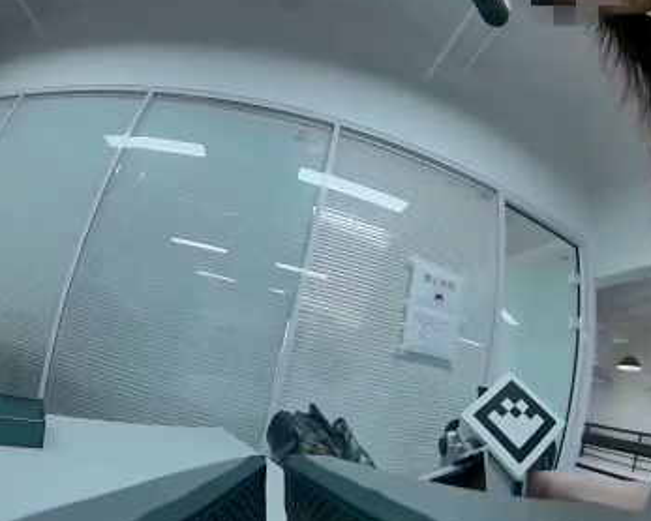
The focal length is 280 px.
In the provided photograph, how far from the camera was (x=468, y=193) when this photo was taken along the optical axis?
1.69 m

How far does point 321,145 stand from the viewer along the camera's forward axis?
5.028 feet

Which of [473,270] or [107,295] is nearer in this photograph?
[107,295]

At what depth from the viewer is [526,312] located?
1608 millimetres

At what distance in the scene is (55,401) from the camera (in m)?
0.81

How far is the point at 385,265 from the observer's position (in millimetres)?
1399

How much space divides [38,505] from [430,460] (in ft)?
4.95

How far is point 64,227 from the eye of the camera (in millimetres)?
1062

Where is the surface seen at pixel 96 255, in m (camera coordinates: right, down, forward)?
(-1.044, -0.068, 1.067)

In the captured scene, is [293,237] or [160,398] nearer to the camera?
[160,398]

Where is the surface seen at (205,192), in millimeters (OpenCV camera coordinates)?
(-559, -346, 1292)

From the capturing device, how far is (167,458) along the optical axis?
0.54 metres

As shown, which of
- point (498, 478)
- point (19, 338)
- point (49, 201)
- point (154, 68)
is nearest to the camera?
point (498, 478)

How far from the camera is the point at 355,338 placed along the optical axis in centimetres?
125.3

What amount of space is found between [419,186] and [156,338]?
1.54 m

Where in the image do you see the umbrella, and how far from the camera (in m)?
(317,433), 0.206 m

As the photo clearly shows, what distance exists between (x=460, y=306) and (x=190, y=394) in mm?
1379

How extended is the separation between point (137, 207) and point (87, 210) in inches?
10.97
